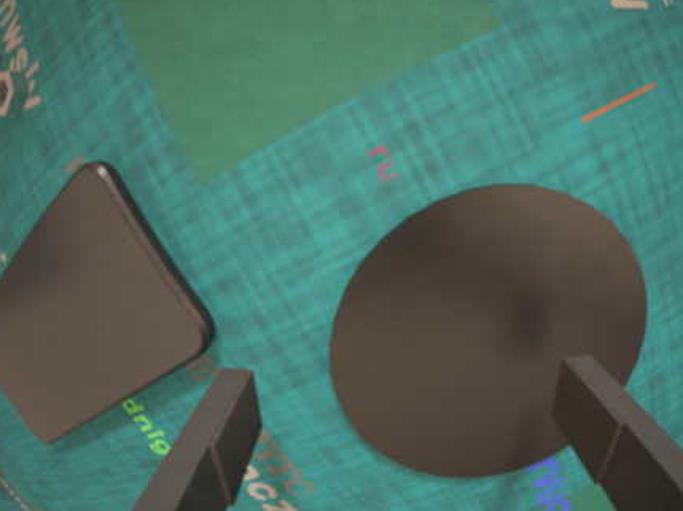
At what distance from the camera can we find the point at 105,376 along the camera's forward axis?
11.7 centimetres

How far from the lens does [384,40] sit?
0.286 ft

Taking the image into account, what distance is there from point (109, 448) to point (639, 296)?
0.215 metres

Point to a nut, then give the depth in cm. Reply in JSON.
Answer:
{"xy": [15, 93], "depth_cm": 9.4}

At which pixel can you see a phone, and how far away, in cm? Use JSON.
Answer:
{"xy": [88, 309], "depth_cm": 11.0}

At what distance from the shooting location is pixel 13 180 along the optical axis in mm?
111

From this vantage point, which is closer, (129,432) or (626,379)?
(626,379)

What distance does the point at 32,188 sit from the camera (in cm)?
11.1

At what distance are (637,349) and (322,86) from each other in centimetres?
12.5

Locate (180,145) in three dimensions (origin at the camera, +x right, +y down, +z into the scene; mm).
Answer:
(-46, -30, 100)

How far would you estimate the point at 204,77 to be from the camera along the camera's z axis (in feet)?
0.310

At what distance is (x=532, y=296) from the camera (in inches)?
3.81

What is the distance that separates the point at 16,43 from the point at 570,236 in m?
0.201

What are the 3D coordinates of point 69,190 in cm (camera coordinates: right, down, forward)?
(-8.5, -1.9, 10.0)

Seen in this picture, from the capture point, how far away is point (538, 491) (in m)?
0.122

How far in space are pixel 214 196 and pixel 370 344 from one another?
0.059 meters

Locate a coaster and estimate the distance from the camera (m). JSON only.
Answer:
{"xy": [483, 327], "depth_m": 0.101}

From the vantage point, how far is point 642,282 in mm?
92
